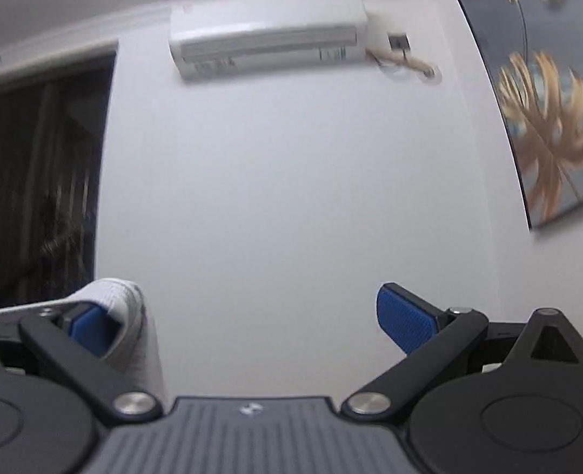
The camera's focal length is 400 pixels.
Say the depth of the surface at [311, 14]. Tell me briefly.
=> Its depth is about 1.32 m.
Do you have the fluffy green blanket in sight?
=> no
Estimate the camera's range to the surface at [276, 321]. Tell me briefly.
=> I'd say 1.40 m.
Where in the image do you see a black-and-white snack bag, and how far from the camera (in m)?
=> I can't find the black-and-white snack bag in this picture.
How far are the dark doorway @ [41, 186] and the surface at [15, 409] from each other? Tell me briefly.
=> ~2.02 m
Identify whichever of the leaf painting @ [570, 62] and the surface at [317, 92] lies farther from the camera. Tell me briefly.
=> The surface at [317, 92] is the farther one.
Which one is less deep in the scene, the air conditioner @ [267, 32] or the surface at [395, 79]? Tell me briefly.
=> The nearer one is the air conditioner @ [267, 32].
